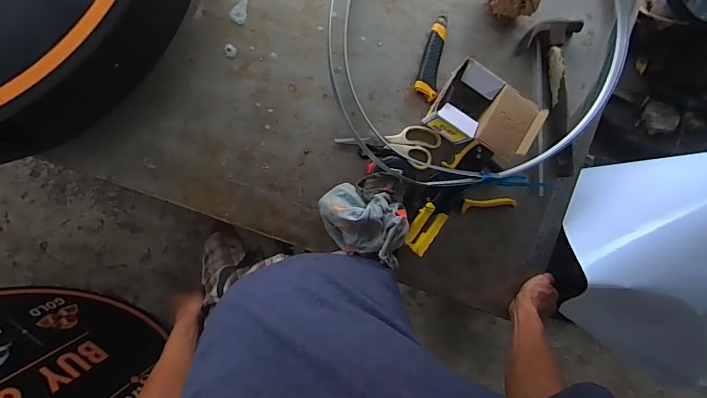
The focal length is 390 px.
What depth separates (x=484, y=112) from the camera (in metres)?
0.662

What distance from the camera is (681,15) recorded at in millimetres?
1247

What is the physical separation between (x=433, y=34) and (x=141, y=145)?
0.543 metres

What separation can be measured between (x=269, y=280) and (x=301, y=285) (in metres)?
0.042

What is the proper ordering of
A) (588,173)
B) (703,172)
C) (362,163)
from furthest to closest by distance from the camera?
1. (588,173)
2. (703,172)
3. (362,163)

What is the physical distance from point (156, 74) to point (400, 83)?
42.2cm

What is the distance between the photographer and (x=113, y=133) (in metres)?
0.632

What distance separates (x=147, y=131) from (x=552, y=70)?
0.732m

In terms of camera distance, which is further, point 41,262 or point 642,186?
point 41,262

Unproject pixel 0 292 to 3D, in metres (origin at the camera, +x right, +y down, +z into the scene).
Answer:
(-1.075, 0.284, 1.178)

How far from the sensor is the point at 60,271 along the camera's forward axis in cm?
131.8

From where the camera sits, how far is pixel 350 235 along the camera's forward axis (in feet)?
2.150

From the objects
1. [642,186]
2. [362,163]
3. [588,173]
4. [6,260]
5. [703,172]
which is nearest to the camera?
[362,163]

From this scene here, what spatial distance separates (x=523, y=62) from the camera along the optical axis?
740 millimetres

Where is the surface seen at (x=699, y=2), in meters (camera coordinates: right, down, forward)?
(1.079, -0.612, 1.208)

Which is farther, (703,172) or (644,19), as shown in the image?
(644,19)

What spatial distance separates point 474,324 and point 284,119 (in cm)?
123.7

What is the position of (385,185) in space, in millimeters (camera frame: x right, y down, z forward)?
(56, -23, 664)

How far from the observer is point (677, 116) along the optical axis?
1499 millimetres

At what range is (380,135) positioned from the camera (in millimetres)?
688

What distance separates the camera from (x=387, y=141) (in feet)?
2.272

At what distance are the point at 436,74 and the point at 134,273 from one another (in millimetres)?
1237

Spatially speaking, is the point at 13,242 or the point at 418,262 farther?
the point at 13,242
